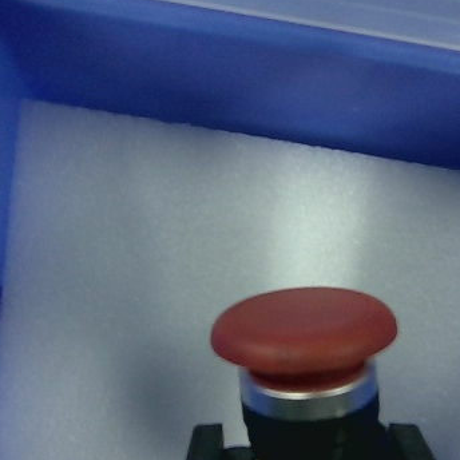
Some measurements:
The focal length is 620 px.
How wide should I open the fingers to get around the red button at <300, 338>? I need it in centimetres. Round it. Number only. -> 4
